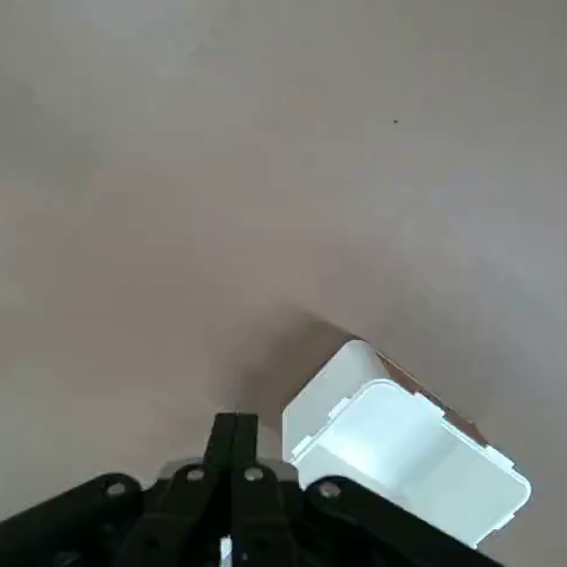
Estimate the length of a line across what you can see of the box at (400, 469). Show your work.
True span ≈ 23.2 cm
Opposite edges: (302, 390), (484, 537)
Span in pixels = sqrt((484 - 302)^2 + (537 - 390)^2) = 234 px
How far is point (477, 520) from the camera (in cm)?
46.7
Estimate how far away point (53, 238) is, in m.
0.46
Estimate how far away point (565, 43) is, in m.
0.41
